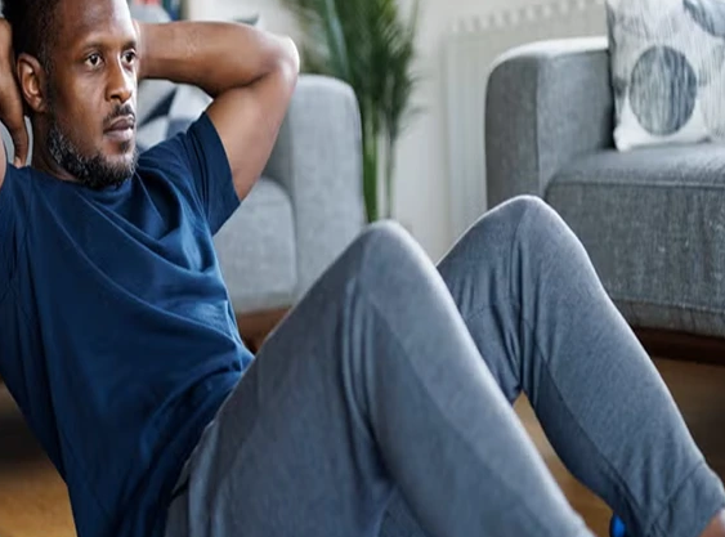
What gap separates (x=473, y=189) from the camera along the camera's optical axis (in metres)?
4.18

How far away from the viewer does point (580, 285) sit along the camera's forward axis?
1225 mm

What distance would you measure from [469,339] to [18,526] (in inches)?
51.6

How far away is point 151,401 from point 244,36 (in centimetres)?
53

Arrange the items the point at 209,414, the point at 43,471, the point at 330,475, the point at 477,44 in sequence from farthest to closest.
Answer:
the point at 477,44 > the point at 43,471 > the point at 209,414 > the point at 330,475

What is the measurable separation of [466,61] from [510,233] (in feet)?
9.62

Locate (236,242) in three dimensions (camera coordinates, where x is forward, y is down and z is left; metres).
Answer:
(2.64, -0.05, 0.25)

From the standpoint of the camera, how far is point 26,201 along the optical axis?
47.9 inches

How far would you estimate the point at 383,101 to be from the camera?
4181 millimetres

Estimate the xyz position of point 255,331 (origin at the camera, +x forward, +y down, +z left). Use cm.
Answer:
(274, 13, 22)

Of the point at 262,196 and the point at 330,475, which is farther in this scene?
the point at 262,196

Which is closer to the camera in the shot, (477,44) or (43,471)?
(43,471)

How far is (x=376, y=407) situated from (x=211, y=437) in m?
0.18

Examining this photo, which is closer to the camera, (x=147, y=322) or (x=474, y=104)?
(x=147, y=322)

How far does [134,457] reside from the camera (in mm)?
1172

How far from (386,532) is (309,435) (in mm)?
175

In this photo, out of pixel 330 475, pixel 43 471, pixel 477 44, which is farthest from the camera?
pixel 477 44

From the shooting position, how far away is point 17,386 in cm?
122

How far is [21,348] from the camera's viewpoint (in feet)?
3.94

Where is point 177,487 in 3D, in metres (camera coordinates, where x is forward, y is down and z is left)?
(1.14, 0.19, 0.16)

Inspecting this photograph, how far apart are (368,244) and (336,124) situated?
1.87 metres

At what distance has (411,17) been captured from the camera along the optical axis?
434 cm

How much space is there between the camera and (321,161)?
2.81 meters
